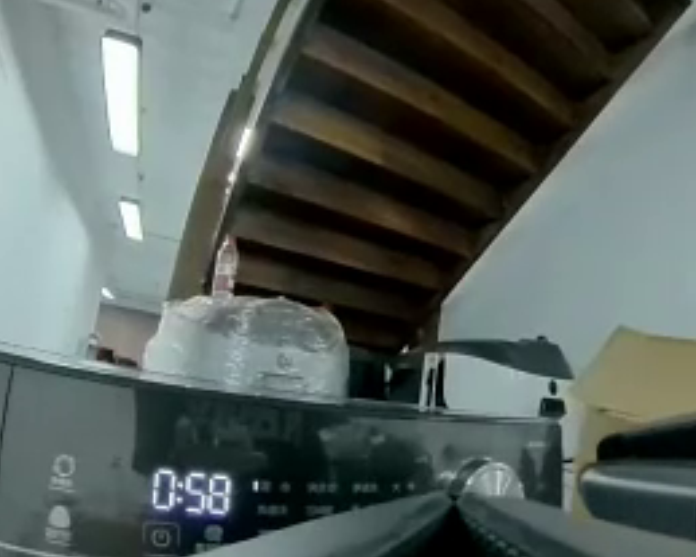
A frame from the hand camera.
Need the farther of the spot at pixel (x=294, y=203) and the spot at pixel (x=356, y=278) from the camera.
The farther one is the spot at pixel (x=356, y=278).
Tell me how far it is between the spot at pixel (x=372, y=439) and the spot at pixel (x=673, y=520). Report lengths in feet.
Somewhere around 0.5 feet.
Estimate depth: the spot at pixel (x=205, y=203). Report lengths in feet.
Roughly 6.3 feet.
